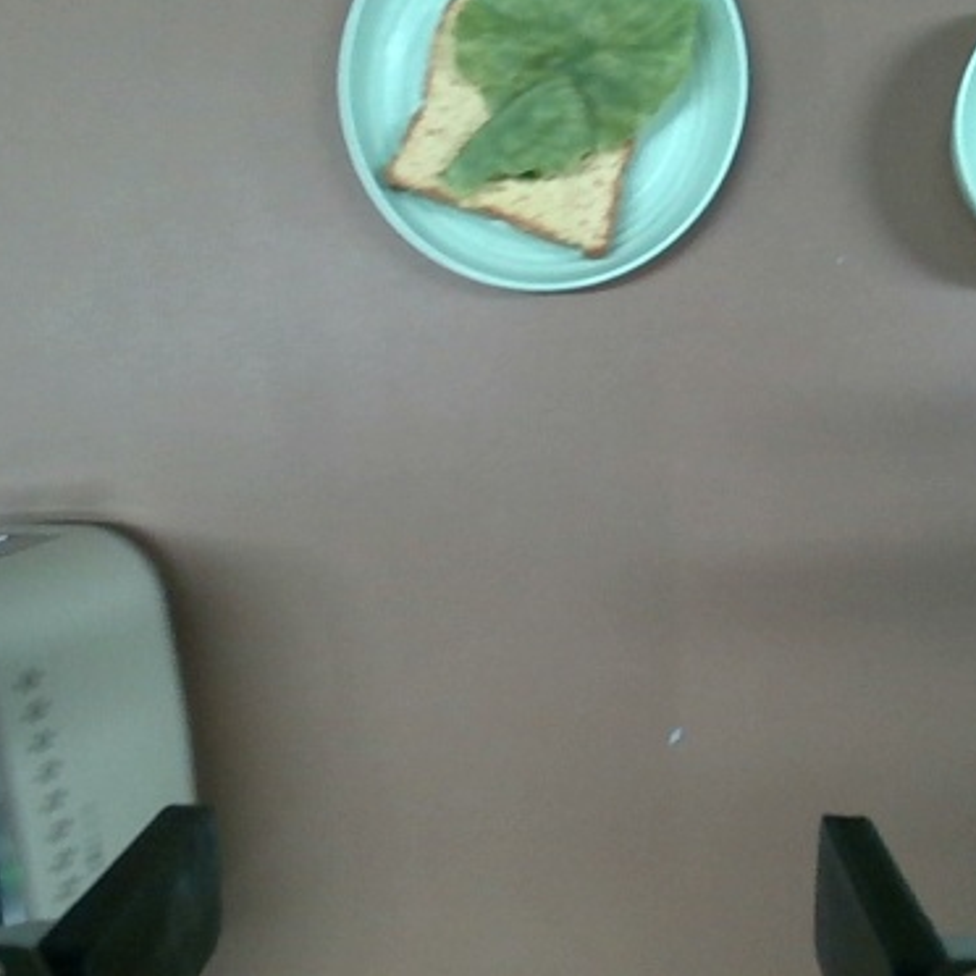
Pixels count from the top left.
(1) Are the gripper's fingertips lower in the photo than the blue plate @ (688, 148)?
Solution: yes
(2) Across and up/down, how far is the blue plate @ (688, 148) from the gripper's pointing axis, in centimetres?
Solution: right: 6.3 and up: 20.1
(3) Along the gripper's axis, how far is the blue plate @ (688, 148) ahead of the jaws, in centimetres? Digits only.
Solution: 36.5
